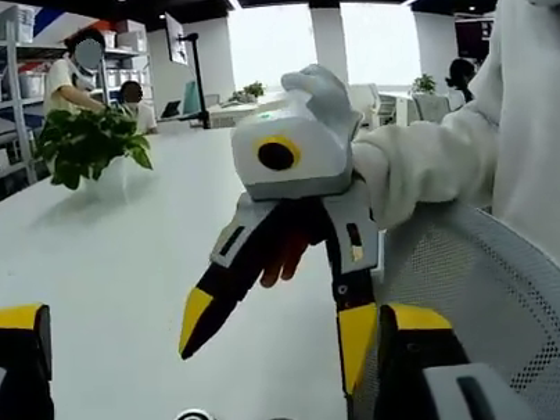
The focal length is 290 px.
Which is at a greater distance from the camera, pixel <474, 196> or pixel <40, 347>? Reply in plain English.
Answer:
Checking pixel <474, 196> against pixel <40, 347>, the farther from the camera turns out to be pixel <474, 196>.
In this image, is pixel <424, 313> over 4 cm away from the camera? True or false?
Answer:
True.
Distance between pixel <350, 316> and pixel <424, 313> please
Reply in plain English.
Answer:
The Euclidean distance from pixel <350, 316> to pixel <424, 313> measures 5.8 cm.
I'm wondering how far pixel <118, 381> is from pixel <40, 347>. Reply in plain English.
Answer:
The vector from pixel <40, 347> to pixel <118, 381> has a length of 25.6 cm.
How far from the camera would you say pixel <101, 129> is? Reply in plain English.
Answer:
From the look of it, pixel <101, 129> is 68.0 cm from the camera.
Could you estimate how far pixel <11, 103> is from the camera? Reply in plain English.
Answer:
The depth of pixel <11, 103> is 142.7 cm.
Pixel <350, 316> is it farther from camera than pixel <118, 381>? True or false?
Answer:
False.
